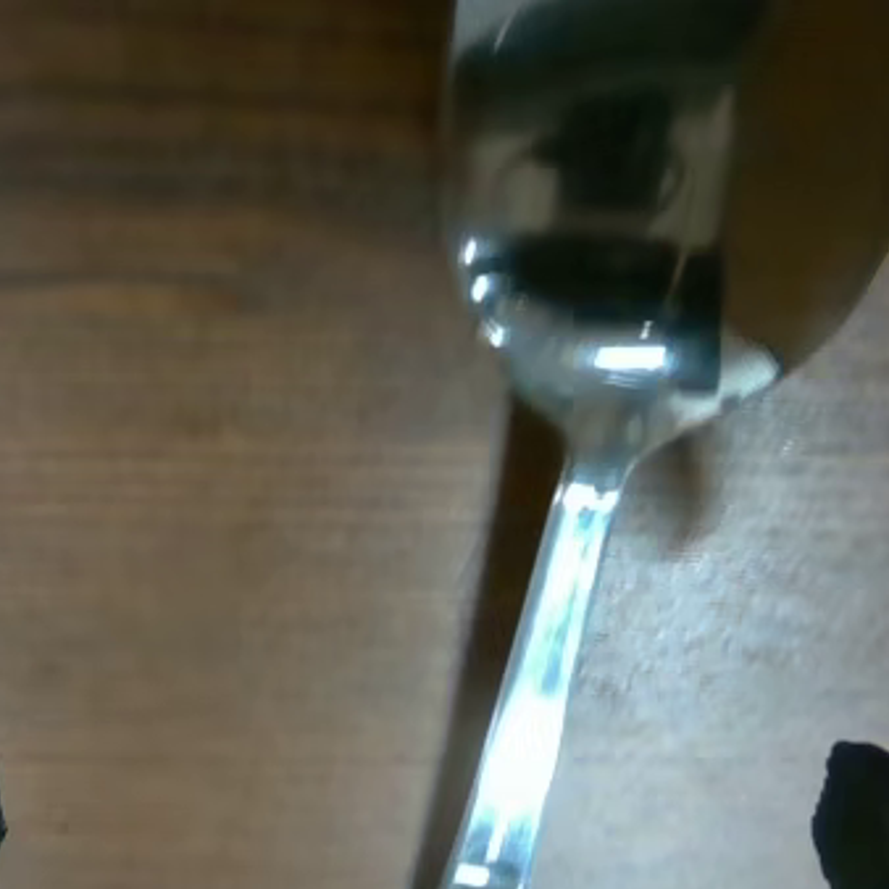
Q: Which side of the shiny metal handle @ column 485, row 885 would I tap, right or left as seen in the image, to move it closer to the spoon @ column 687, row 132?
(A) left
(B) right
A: (A) left
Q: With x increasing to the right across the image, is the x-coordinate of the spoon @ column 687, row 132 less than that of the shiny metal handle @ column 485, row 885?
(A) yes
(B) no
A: (B) no
